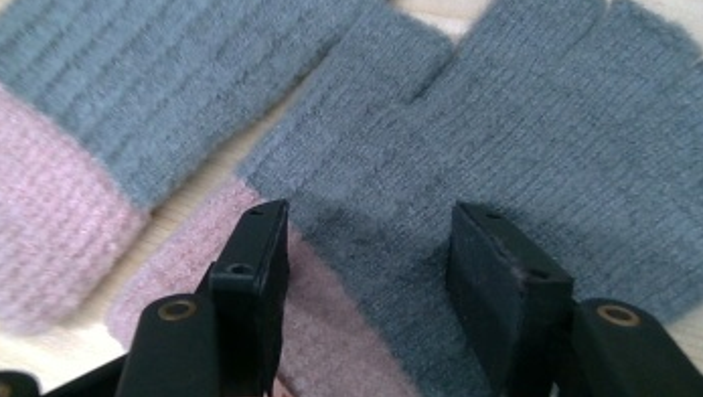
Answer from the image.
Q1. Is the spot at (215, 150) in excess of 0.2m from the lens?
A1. nope

